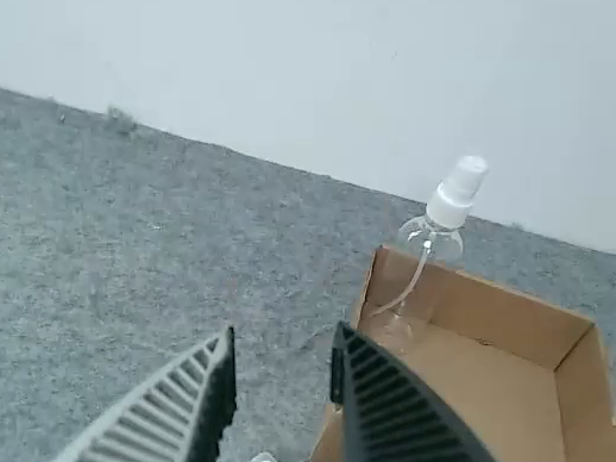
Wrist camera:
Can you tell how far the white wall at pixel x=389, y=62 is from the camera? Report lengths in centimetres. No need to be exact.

roughly 54 cm

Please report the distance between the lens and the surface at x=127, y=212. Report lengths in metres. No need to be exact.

roughly 0.46 m

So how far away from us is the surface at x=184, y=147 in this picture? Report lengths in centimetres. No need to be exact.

roughly 55 cm

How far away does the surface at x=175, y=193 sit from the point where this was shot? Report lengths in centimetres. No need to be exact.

roughly 49 cm

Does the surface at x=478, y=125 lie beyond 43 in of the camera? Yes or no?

no

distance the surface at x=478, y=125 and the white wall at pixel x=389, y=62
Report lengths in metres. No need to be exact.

roughly 0.12 m

